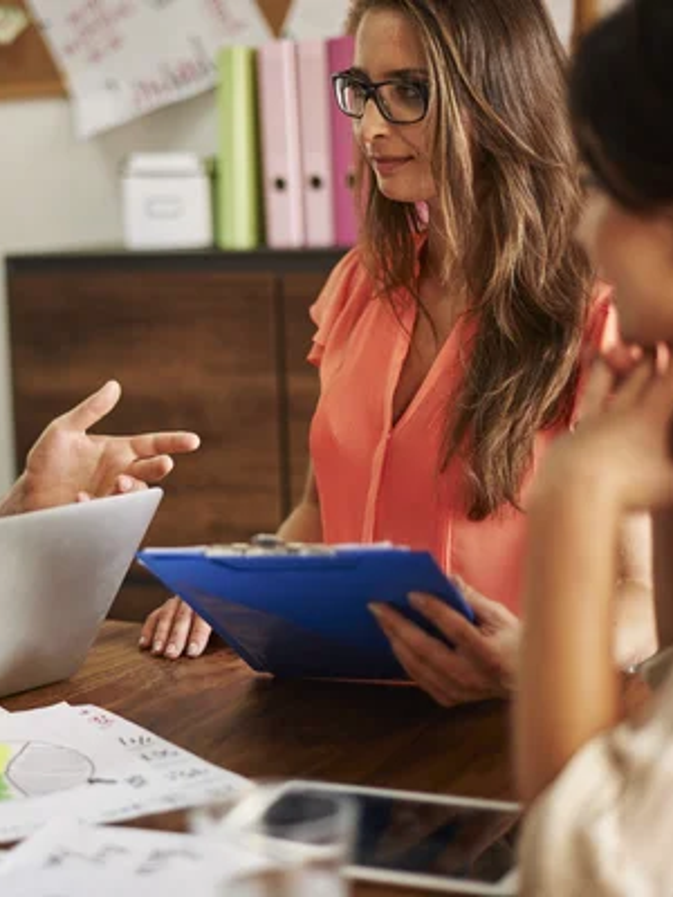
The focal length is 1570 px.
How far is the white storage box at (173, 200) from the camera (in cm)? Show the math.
Endpoints: (167, 152), (167, 249)
True span ≈ 19.9 cm
Apparent span = 249 - 152 = 97 px
Depth = focal length * true span / apparent span = 1570 * 19.9 / 97 = 322.1 cm
